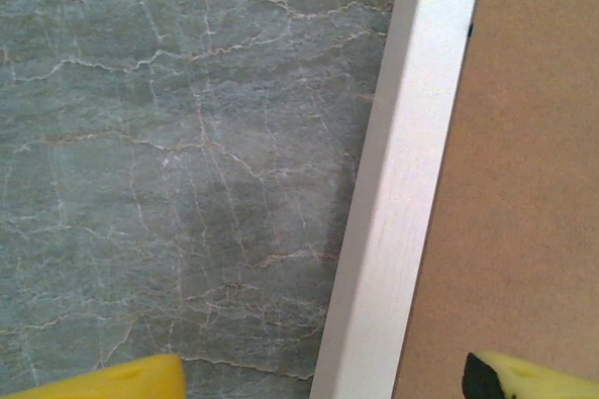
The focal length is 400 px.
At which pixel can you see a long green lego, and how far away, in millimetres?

Not in view.

